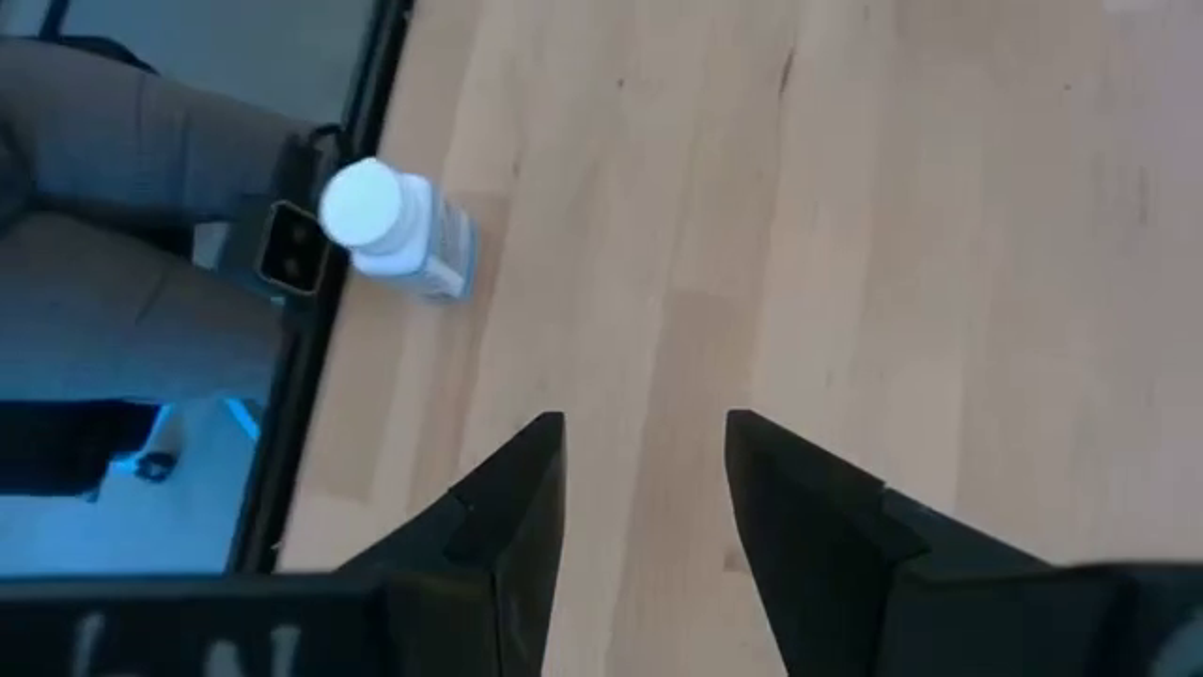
The white bottle is approximately 5.1 centimetres in width.
The object referred to as the white bottle is roughly 8.3 centimetres long.
The distance from the camera to the white bottle is 26.4 centimetres.
